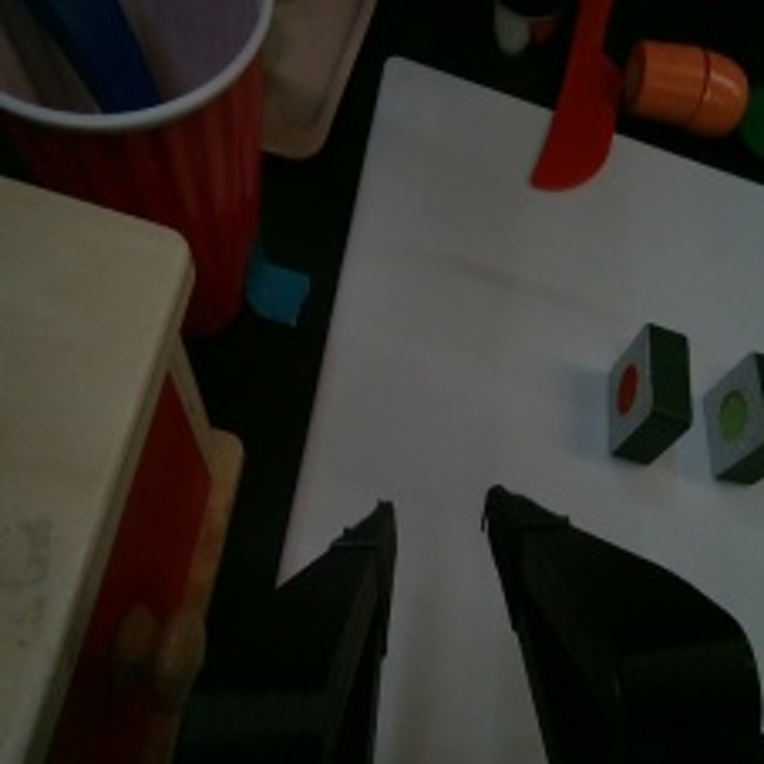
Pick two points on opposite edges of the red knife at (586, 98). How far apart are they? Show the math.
Physical size ≈ 3.8 cm
Edge pixels: (559, 90), (617, 107)
Apparent size = √((617 − 559)² + (107 − 90)²) = 60 px
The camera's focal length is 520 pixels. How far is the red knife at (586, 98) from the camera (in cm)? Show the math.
Distance from the camera = focal length × physical size ÷ apparent size = 520 × 3.8 ÷ 60 = 32.9 cm
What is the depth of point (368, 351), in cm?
23.7
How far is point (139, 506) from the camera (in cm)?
13.5
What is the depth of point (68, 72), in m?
0.18
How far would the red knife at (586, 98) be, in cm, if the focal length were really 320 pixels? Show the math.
Distance from the camera = focal length × physical size ÷ apparent size = 320 × 3.8 ÷ 60 = 20.3 cm
